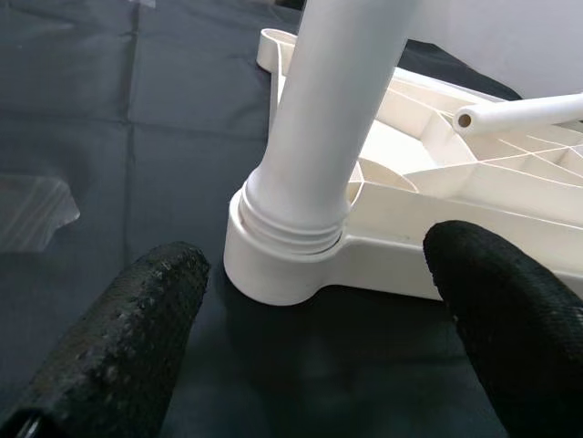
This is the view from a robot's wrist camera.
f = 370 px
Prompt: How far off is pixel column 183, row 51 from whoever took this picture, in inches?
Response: From the viewpoint of this photo, pixel column 183, row 51 is 14.3 inches away.

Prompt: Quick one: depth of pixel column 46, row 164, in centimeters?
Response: Pixel column 46, row 164 appears at a camera distance of 19.1 centimeters.

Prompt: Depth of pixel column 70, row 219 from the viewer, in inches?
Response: The camera is separated from pixel column 70, row 219 by 6.6 inches.

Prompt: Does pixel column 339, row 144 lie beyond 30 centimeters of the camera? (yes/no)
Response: No

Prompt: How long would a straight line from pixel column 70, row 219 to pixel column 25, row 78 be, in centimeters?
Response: The segment joining pixel column 70, row 219 and pixel column 25, row 78 has a length of 14.8 centimeters.

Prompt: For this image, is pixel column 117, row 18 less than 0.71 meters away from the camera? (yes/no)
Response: Yes

